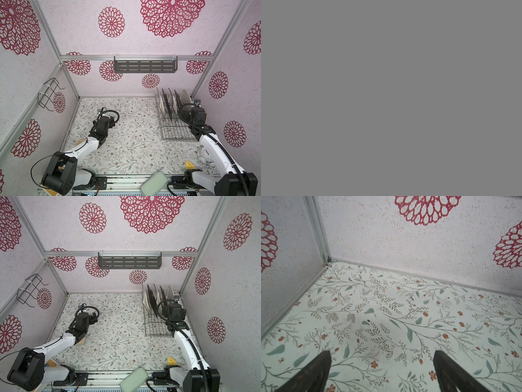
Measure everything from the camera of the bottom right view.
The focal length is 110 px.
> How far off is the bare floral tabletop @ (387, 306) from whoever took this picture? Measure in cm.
approx. 34.9 cm
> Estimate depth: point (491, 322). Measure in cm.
approx. 37.1 cm
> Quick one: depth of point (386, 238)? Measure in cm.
approx. 43.5 cm
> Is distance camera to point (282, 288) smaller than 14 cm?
no
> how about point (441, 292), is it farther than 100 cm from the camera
no
